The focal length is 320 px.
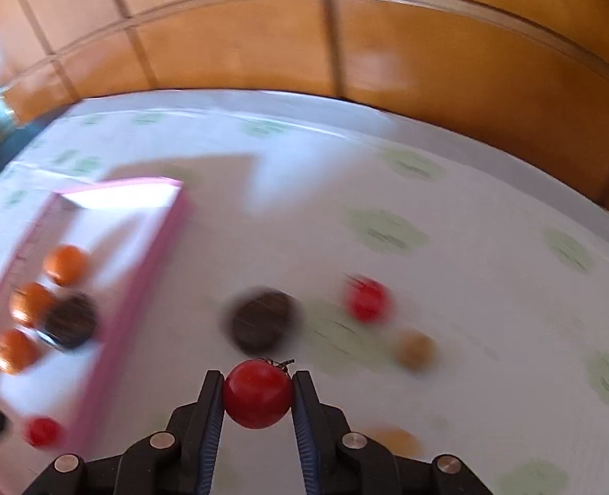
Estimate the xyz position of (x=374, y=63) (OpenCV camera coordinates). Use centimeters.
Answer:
(9.4, -23.0, 34.3)

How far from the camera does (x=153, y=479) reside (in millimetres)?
52

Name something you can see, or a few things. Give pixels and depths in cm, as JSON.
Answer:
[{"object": "tray", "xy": [155, 255], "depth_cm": 22.3}, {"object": "red tomato", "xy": [257, 393], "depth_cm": 10.1}]

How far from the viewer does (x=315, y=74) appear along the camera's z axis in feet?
1.28

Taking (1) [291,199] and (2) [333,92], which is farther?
(2) [333,92]

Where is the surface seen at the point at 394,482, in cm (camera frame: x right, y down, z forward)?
(2.3, 5.3, 5.7)

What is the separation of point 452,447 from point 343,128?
0.31 meters

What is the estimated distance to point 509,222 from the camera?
250 mm

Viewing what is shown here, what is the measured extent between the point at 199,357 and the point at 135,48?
0.58 meters

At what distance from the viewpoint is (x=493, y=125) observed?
12.55 inches

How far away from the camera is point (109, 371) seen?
0.17 meters

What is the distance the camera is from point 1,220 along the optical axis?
340mm

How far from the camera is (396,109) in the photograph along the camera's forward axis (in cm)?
37.7

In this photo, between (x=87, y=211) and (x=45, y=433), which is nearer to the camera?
(x=45, y=433)

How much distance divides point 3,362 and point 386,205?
34.6 cm

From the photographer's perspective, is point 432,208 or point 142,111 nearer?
point 432,208

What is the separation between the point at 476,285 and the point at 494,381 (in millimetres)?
72

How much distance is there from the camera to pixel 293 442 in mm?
158
